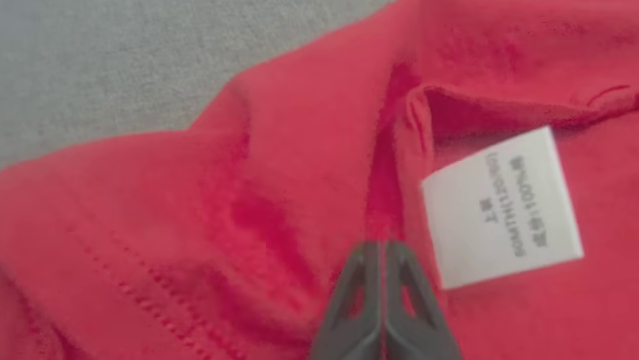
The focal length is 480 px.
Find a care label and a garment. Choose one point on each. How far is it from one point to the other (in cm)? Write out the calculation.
Care label: at (501, 218), depth ≈ 9.0 cm
Garment: at (145, 250), depth ≈ 8.8 cm
Difference across the image ≈ 6.6 cm
Depth difference = 9.0 - 8.8 = 0.2 cm
Total distance = √(difference across the image² + depth difference²) = √(6.6² + 0.2²) = 6.6 cm
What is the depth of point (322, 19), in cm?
17.5
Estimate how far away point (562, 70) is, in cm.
15.9
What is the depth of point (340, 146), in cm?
10.5
